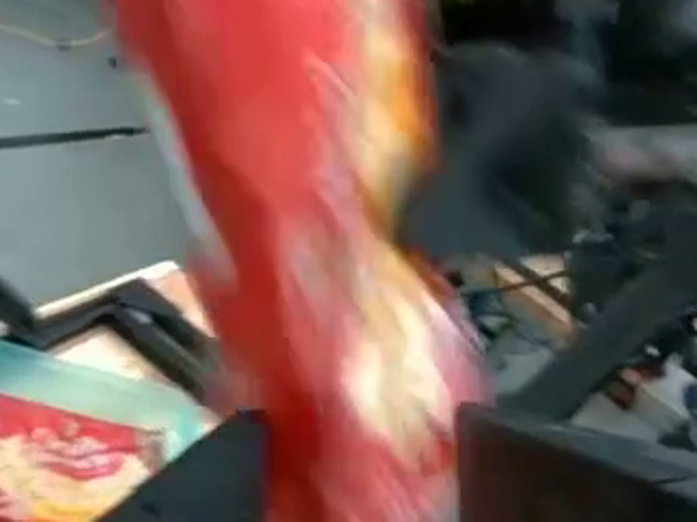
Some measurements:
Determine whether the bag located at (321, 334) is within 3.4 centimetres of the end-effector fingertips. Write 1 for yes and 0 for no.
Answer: 1
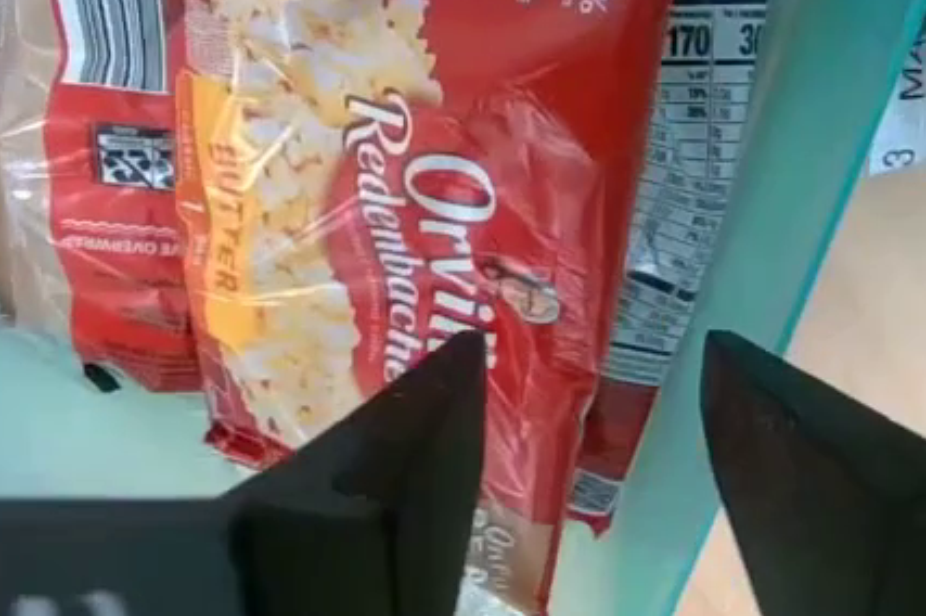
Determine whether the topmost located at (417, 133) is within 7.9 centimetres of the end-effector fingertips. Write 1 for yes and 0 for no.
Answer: 1
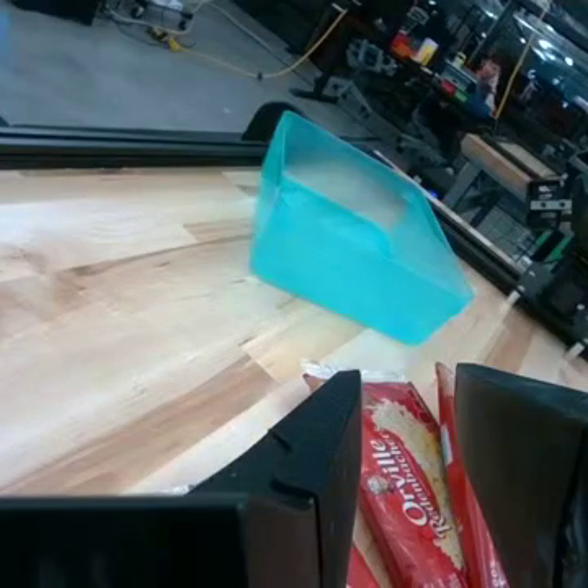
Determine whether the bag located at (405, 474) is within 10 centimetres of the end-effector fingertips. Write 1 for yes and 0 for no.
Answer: 0
